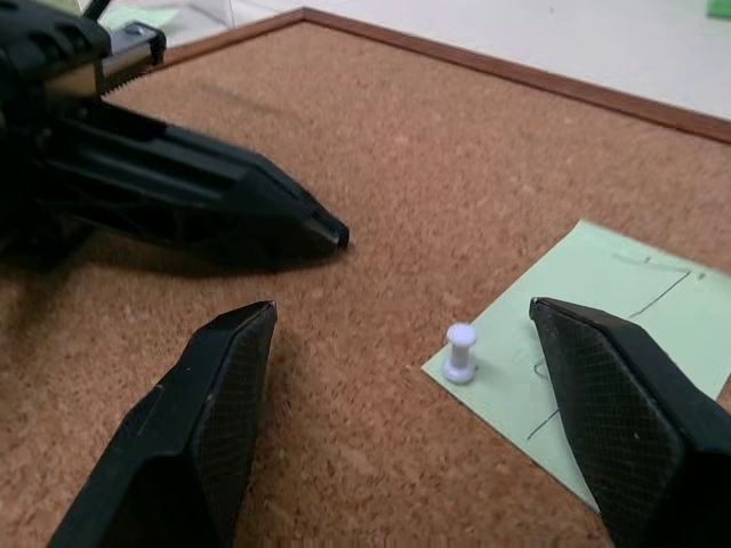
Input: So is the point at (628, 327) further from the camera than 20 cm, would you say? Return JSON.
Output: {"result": false}
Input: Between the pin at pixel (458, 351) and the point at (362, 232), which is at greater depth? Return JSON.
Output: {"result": "point at (362, 232)"}
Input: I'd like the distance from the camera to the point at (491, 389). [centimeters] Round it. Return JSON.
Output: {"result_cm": 10}
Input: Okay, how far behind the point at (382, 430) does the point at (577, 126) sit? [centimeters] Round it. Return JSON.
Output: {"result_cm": 9}
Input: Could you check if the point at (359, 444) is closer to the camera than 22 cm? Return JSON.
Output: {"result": true}
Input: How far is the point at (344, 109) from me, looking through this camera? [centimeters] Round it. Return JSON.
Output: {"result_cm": 20}
